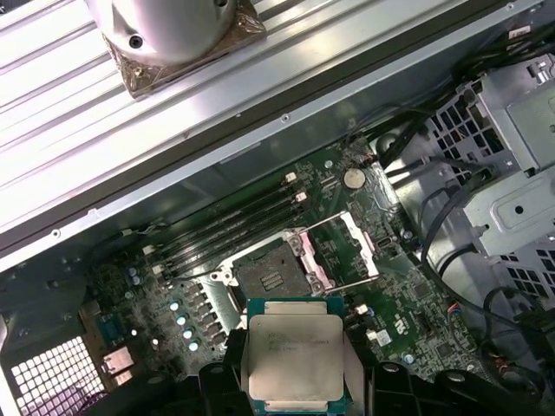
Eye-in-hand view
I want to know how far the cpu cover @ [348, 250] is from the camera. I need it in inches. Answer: ~12.8 inches
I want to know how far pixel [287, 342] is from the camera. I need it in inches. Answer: ~6.1 inches
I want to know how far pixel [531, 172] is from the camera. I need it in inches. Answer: ~9.9 inches
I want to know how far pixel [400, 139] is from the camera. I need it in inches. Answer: ~13.4 inches
